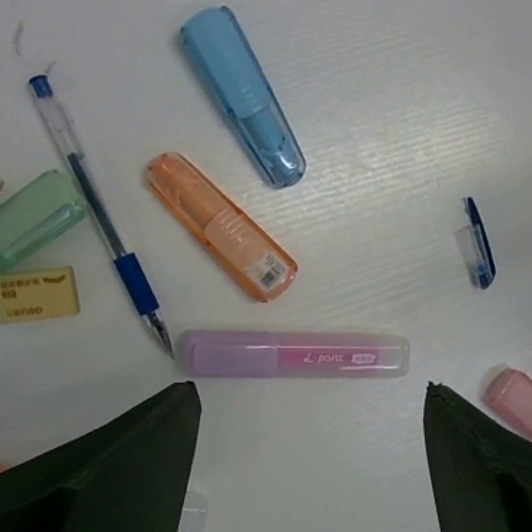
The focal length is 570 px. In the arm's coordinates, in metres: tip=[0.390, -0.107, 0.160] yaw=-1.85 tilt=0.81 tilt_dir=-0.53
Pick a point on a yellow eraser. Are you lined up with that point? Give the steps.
Yellow eraser: at (34, 294)
Going straight down, the gripper lands at: (247, 339)
Error right in the image ≈ -0.095 m
Error up in the image ≈ 0.024 m
Image right, in the arm's axes = (cos(yaw), sin(yaw)) = (cos(-1.85), sin(-1.85)) = (-0.276, -0.961)
Image up, in the arm's axes = (-sin(yaw), cos(yaw)) = (0.961, -0.276)
Move = error right · image right + error up · image up = -0.095 · (-0.276, -0.961) + 0.024 · (0.961, -0.276) = (0.049, 0.085) m
Goal = tip + move = (0.390, -0.107) + (0.049, 0.085) = (0.439, -0.022) m
Length of the move = √(0.049² + 0.085²) = 0.098 m
Lined up (within 0.02 m)? 0.098 ≥ 0.02, so no
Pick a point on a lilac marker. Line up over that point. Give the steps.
Lilac marker: at (212, 354)
Going straight down, the gripper lands at: (247, 339)
Error right in the image ≈ -0.018 m
Error up in the image ≈ -0.007 m
Image right, in the arm's axes = (cos(yaw), sin(yaw)) = (cos(-1.85), sin(-1.85)) = (-0.276, -0.961)
Image up, in the arm's axes = (-sin(yaw), cos(yaw)) = (0.961, -0.276)
Move = error right · image right + error up · image up = -0.018 · (-0.276, -0.961) + (-0.007) · (0.961, -0.276) = (-0.002, 0.019) m
Goal = tip + move = (0.390, -0.107) + (-0.002, 0.019) = (0.388, -0.088) m
Length of the move = √((-0.002)² + 0.019²) = 0.019 m
Lined up before the move (within 0.02 m)? 0.019 < 0.02, so yes
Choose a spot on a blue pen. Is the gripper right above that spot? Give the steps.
Blue pen: at (51, 110)
Going straight down, the gripper lands at: (247, 339)
Error right in the image ≈ -0.084 m
Error up in the image ≈ 0.106 m
Image right, in the arm's axes = (cos(yaw), sin(yaw)) = (cos(-1.85), sin(-1.85)) = (-0.276, -0.961)
Image up, in the arm's axes = (-sin(yaw), cos(yaw)) = (0.961, -0.276)
Move = error right · image right + error up · image up = -0.084 · (-0.276, -0.961) + 0.106 · (0.961, -0.276) = (0.125, 0.051) m
Goal = tip + move = (0.390, -0.107) + (0.125, 0.051) = (0.515, -0.056) m
Length of the move = √(0.125² + 0.051²) = 0.135 m
Lined up (within 0.02 m)? 0.135 ≥ 0.02, so no
